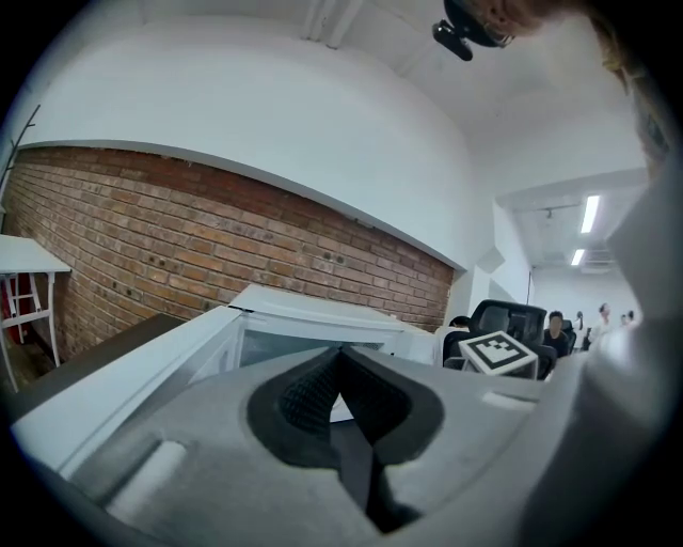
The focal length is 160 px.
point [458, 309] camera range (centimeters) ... 111.7
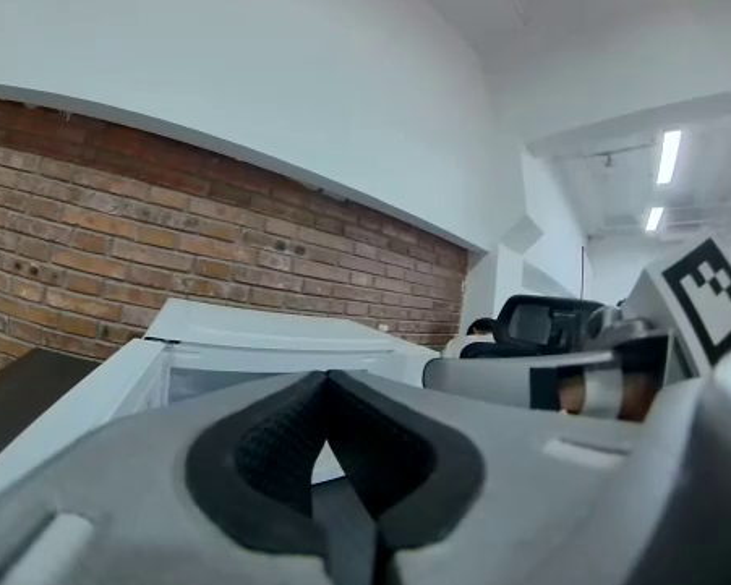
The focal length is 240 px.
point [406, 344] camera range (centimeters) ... 46.6
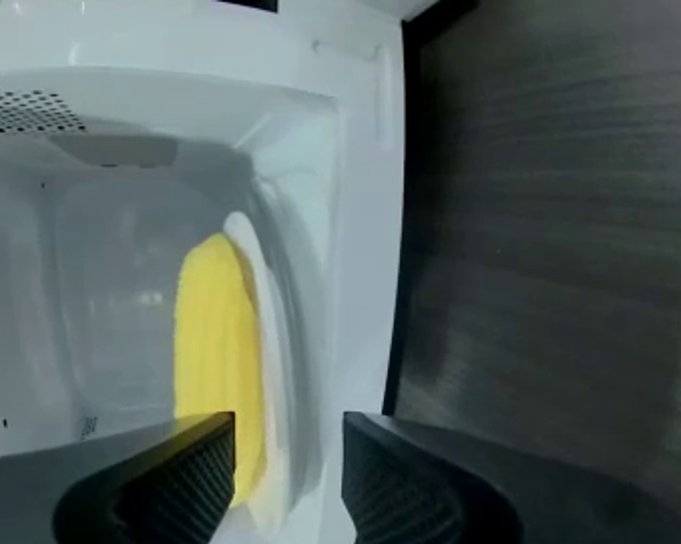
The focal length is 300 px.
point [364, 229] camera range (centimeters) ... 10.7
